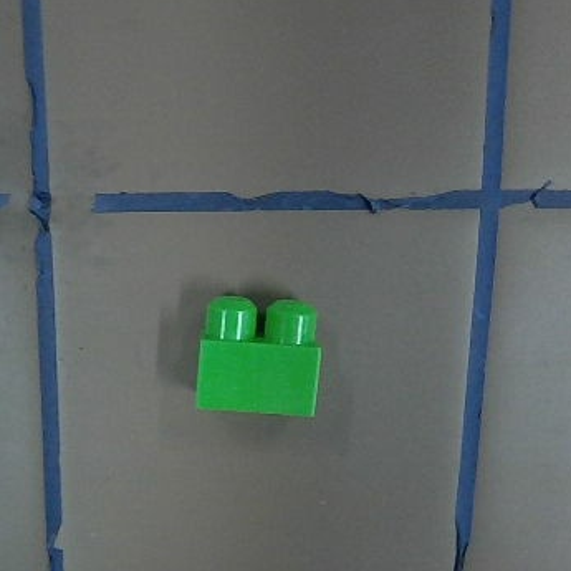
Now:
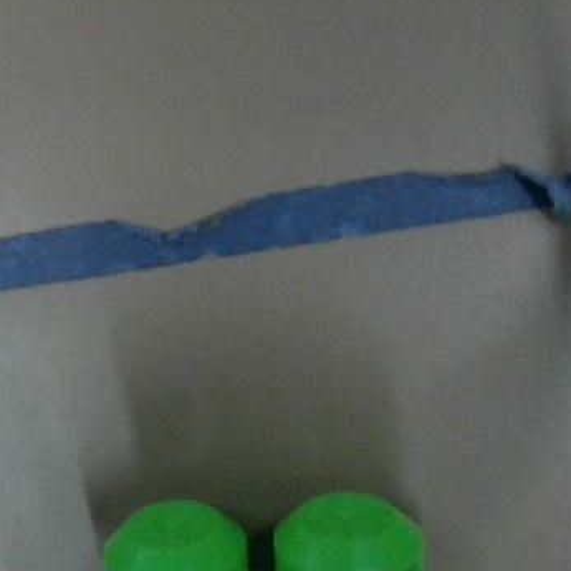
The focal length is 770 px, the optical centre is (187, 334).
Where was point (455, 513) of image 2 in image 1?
[331, 317]
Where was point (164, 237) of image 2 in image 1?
[244, 201]
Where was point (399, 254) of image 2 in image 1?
[322, 218]
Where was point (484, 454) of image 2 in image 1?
[343, 295]
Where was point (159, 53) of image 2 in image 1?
[253, 140]
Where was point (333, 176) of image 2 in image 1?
[303, 188]
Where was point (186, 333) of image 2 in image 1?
[245, 236]
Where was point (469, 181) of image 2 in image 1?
[347, 197]
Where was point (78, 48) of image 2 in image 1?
[227, 134]
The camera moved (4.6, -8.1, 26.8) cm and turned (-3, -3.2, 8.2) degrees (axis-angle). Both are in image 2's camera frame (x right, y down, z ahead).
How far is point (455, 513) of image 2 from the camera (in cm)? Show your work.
Match in image 1: (331, 317)
Lens distortion: small
Corrected for the turn = (331, 317) rotated by (3, 3.2, -8.2) degrees = (370, 252)
Disparity in y = 252 - 513 = -261 px
Pixels from centre = 252 - 334 = -82 px
Depth = (focal length · move down - pixels from centre · move ahead) / disparity = (770 · (-8.1) - (-82) · 26.8) / (-261) = (-6237 - (-2197.6)) / (-261) = -4039.4 / (-261) = 15.5 cm
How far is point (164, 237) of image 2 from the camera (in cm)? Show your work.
Match in image 1: (244, 201)
Lens distortion: small
Corrected for the turn = (244, 201) rotated by (3, 3.2, -8.2) degrees = (265, 148)
Disparity in x = 265 - 164 = 101 px
Pixels from centre = 265 - 187 = 78 px
Depth = (focal length · move right - pixels from centre · move ahead) / disparity = (770 · 4.6 - 78 · 26.8) / 101 = (3542 - 2090.4) / 101 = 1451.6 / 101 = 14.4 cm
